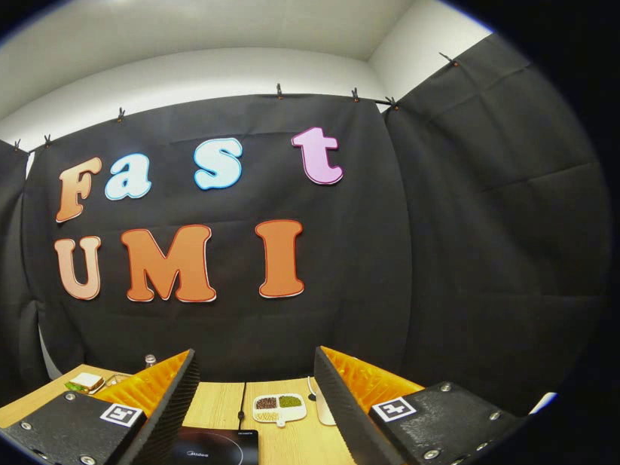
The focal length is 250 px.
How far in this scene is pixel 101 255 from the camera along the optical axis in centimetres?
63.2

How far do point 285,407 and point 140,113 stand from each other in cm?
139.4

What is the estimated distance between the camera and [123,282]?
64.7 cm

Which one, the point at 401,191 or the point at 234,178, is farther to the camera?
the point at 401,191

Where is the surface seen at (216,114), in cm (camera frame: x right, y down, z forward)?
(-34.8, -56.5, 82.1)

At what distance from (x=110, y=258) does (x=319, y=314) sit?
0.807m

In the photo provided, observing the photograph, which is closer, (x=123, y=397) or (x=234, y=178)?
(x=123, y=397)

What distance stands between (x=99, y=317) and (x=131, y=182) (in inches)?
24.74

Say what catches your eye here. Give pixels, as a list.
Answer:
- induction cooktop (209, 463)

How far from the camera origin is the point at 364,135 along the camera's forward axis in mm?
952

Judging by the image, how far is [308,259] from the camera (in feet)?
2.679

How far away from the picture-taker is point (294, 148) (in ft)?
2.843

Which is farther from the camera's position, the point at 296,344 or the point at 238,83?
the point at 238,83

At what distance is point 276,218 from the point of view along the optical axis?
81.1 cm

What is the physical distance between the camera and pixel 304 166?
86.4 centimetres

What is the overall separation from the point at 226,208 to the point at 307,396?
75.4 cm

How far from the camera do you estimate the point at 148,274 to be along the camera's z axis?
678 millimetres

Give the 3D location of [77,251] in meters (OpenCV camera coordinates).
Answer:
(-0.883, 0.068, 0.595)
